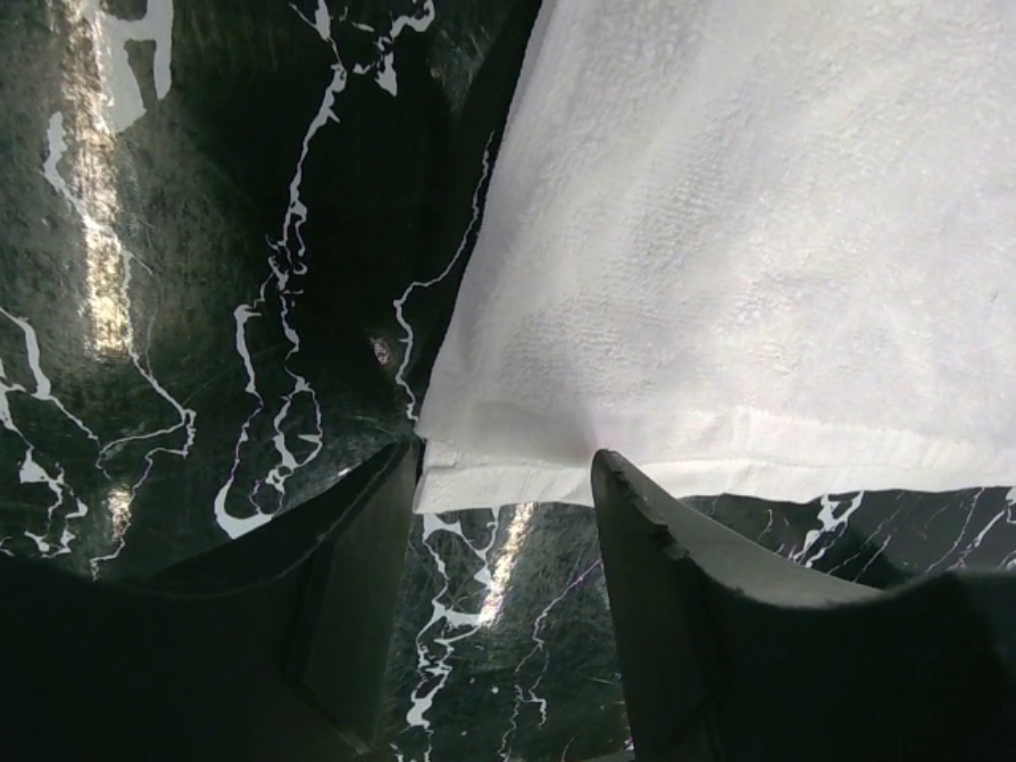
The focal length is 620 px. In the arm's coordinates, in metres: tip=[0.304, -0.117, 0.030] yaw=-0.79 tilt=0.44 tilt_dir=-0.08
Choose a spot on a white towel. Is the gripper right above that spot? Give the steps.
White towel: at (738, 281)
Going straight down, the gripper lands at: (481, 426)
Error right in the picture ≈ 0.071 m
Error up in the picture ≈ 0.032 m
Picture right, in the arm's axes = (cos(yaw), sin(yaw)) = (cos(-0.79), sin(-0.79)) = (0.704, -0.710)
Picture up, in the arm's axes = (-sin(yaw), cos(yaw)) = (0.710, 0.704)
Move = error right × picture right + error up × picture up = 0.071 × (0.704, -0.710) + 0.032 × (0.710, 0.704) = (0.073, -0.028) m
New position = tip + move = (0.304, -0.117) + (0.073, -0.028) = (0.377, -0.145) m
Distance to move = √(0.073² + (-0.028)²) = 0.078 m
Lined up (within 0.02 m)? 0.078 ≥ 0.02, so no
